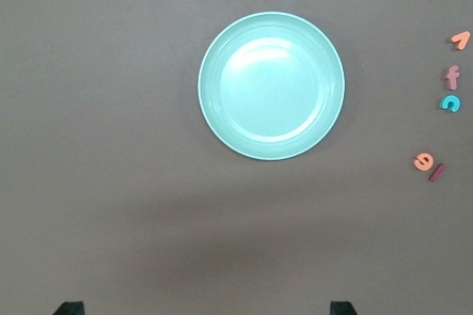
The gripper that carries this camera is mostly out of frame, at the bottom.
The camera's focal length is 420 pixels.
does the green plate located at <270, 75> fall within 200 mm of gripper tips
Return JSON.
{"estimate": false}

